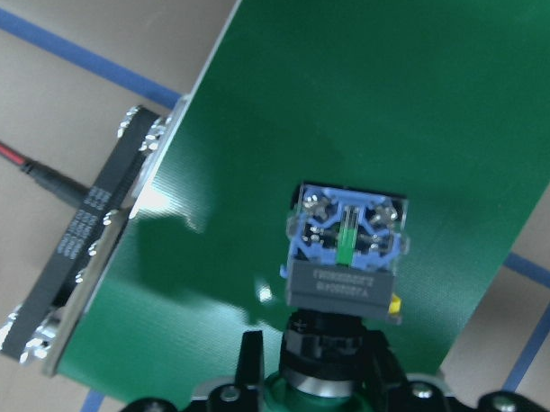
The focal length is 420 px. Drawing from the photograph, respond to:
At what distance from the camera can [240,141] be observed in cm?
17.0

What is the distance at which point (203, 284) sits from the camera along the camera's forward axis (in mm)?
177

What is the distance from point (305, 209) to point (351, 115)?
0.055 meters

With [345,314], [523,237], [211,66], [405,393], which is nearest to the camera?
[405,393]

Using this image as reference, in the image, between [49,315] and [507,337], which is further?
[507,337]

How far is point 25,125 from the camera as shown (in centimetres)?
23.4

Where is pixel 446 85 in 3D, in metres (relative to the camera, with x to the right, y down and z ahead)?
(0.070, -0.049, 0.169)

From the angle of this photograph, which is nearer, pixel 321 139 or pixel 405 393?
pixel 405 393

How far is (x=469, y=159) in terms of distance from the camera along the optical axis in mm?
173

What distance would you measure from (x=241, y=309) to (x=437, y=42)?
13.6cm

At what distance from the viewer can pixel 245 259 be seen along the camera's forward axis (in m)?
0.176

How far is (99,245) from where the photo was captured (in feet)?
0.573

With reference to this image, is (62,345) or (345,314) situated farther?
(62,345)

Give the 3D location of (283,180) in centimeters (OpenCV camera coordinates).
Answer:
(0.3, -1.1, 17.2)

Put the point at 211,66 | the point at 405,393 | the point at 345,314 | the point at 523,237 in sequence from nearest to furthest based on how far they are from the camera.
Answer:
the point at 405,393 → the point at 345,314 → the point at 211,66 → the point at 523,237

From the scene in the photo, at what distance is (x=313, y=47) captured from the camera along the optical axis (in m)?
0.166

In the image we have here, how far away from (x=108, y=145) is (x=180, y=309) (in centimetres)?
11.2

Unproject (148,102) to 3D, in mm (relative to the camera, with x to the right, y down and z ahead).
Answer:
(-71, -58, 235)

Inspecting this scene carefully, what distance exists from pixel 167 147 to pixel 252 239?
0.051m

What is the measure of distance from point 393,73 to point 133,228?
124mm

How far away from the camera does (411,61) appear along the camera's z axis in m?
0.168

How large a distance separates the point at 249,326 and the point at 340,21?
132 mm

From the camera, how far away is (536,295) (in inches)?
10.25
